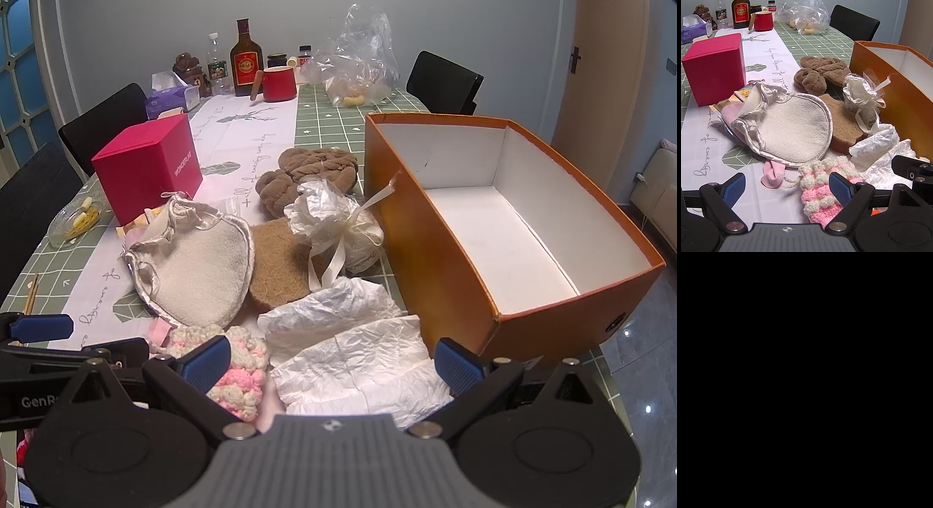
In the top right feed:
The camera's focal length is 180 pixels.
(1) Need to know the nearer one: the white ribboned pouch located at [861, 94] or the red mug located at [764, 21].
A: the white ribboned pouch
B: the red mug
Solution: A
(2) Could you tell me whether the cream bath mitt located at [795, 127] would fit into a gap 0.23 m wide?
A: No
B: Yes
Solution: B
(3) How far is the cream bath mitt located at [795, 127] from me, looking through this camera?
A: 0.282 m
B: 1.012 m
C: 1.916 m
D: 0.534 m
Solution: A
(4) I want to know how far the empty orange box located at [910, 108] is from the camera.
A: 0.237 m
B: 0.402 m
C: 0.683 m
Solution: A
